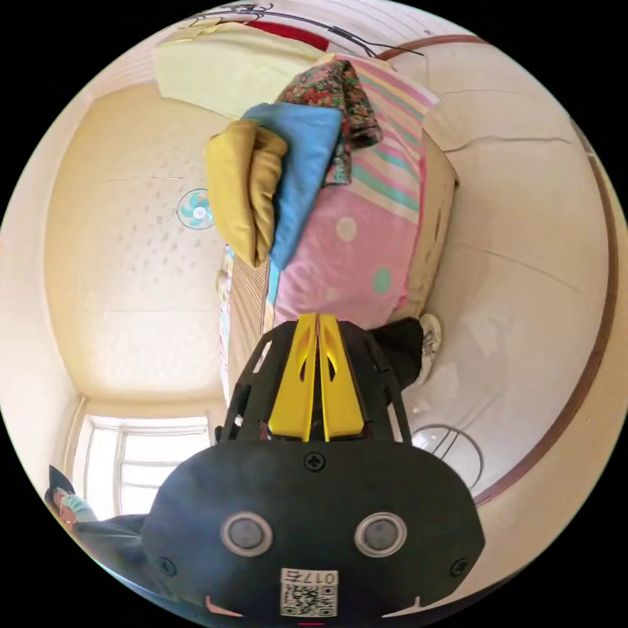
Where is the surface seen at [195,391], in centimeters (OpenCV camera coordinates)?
(-176.8, 105.9, 228.0)

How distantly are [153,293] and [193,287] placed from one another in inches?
18.91

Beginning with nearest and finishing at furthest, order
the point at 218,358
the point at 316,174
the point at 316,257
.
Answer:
the point at 316,174
the point at 316,257
the point at 218,358

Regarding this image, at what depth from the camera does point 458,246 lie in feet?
1.86

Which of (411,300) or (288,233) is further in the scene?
(411,300)

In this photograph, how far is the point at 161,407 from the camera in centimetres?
196.6

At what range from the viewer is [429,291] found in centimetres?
67.0

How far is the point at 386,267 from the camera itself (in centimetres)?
39.8

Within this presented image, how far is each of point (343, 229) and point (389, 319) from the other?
0.33m

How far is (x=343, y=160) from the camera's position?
21.7 centimetres

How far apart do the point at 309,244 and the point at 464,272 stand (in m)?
0.65

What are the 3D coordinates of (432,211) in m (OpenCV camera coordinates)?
(0.379, -0.348, 0.458)

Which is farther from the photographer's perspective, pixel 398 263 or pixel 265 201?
pixel 398 263

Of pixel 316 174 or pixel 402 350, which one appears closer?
pixel 316 174

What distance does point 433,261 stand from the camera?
0.57m

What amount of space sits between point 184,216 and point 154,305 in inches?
40.31

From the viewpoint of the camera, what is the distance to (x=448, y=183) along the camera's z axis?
472 mm

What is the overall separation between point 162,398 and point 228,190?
3.12 metres

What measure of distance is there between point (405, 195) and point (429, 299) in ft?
1.56

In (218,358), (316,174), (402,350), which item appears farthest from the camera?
(218,358)

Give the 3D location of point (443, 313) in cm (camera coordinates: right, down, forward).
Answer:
(52.7, -2.9, 64.2)

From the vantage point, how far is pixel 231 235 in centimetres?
30.4

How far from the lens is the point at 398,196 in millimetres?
340
